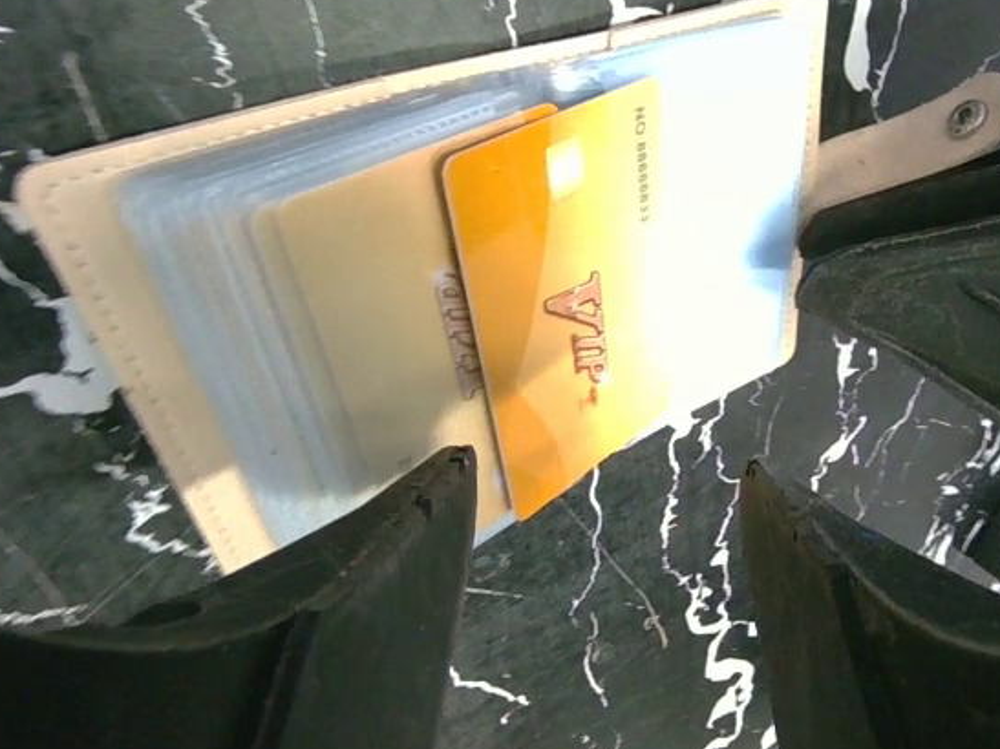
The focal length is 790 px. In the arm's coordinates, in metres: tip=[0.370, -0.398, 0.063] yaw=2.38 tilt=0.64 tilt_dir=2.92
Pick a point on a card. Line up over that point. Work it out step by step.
Card: at (553, 189)
Spot straight below the gripper: (534, 397)
Offset right in the picture: about 0.008 m
Offset up in the picture: about 0.044 m
Picture right, in the arm's axes = (cos(yaw), sin(yaw)) = (cos(2.38), sin(2.38)) = (-0.724, 0.690)
Picture up, in the arm's axes = (-sin(yaw), cos(yaw)) = (-0.690, -0.724)
Move = offset right * picture right + offset up * picture up = 0.008 * (-0.724, 0.690) + 0.044 * (-0.690, -0.724) = (-0.036, -0.026) m
Target = tip + move = (0.370, -0.398) + (-0.036, -0.026) = (0.334, -0.424) m
Distance to move = sqrt((-0.036)^2 + (-0.026)^2) = 0.044 m
Lined up already (within 0.02 m)? 0.044 >= 0.02, so no
